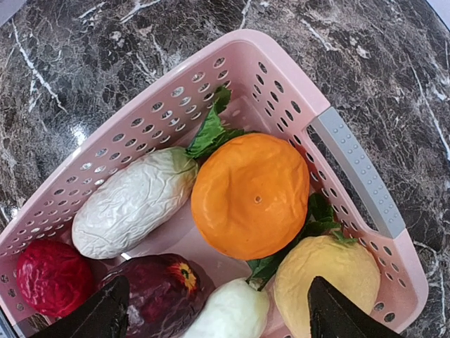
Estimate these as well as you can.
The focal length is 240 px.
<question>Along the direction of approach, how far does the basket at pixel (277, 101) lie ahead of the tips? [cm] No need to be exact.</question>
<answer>9 cm</answer>
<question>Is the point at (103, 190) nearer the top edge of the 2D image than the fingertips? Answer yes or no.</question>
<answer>yes</answer>
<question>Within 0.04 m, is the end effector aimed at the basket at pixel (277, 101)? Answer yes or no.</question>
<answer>no</answer>
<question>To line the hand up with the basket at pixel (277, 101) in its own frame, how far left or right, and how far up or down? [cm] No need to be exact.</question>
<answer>right by 4 cm, up by 6 cm</answer>
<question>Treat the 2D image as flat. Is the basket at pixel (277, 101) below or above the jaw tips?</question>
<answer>above</answer>
